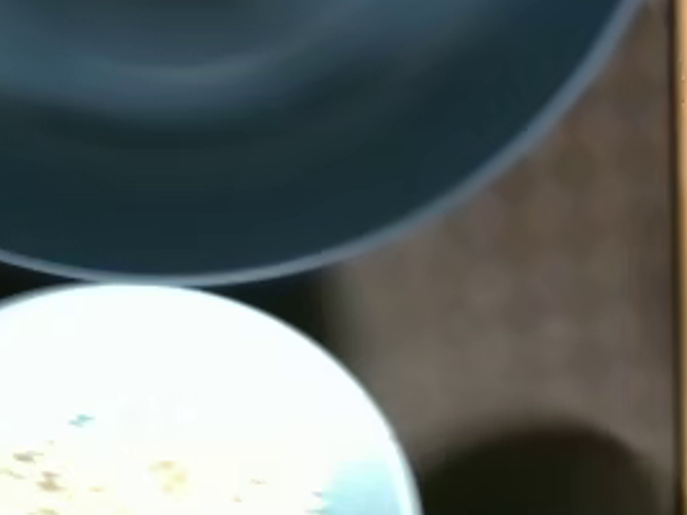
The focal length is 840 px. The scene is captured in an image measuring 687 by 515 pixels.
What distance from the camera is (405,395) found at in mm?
219

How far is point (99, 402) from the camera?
0.651ft

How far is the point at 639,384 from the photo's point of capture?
232 millimetres

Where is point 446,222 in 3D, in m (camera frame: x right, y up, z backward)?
(0.026, 0.009, -0.215)

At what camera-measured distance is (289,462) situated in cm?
20.6

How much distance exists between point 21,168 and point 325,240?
65 millimetres

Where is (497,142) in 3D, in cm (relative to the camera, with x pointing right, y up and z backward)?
(2.9, 2.2, -16.4)

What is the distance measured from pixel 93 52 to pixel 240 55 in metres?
0.034

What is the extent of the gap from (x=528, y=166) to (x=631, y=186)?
29 mm

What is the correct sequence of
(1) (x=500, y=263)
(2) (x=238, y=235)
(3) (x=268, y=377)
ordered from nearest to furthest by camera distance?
(2) (x=238, y=235), (3) (x=268, y=377), (1) (x=500, y=263)

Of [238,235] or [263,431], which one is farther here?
[263,431]

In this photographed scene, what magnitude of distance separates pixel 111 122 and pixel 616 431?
0.511 feet

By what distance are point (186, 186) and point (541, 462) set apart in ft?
0.411

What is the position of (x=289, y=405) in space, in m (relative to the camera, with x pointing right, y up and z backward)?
(-0.013, -0.035, -0.198)

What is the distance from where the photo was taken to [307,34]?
0.654 feet

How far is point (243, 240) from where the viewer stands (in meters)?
0.155

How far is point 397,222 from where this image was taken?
15.1 cm

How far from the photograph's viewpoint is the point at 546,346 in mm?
225

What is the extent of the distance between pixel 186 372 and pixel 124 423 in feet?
0.069

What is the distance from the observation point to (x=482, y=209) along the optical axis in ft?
0.709

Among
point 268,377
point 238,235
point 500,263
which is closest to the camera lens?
point 238,235

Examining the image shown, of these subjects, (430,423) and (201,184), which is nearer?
(201,184)
